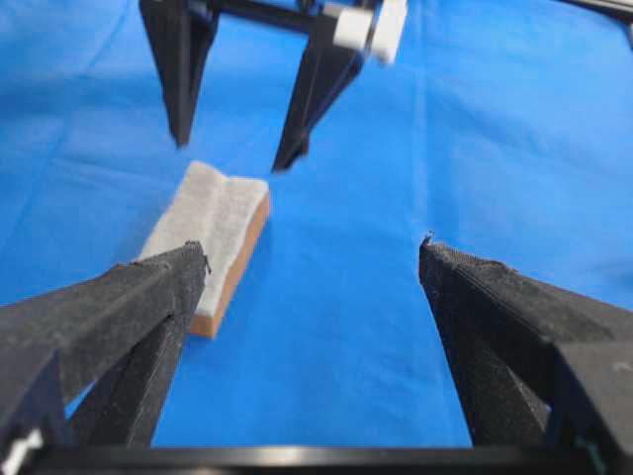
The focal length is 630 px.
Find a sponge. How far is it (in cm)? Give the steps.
Location: (221, 212)
Opposite edges: (157, 224), (247, 265)
Size in pixels = √((247 − 157)² + (265 − 224)²) = 99 px
True size ≈ 5.9 cm
Depth = focal length × true size ÷ size in pixels = 630 × 5.9 ÷ 99 = 37.5 cm
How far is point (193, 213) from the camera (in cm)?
37.8
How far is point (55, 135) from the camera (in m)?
0.445
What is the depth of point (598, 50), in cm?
62.5
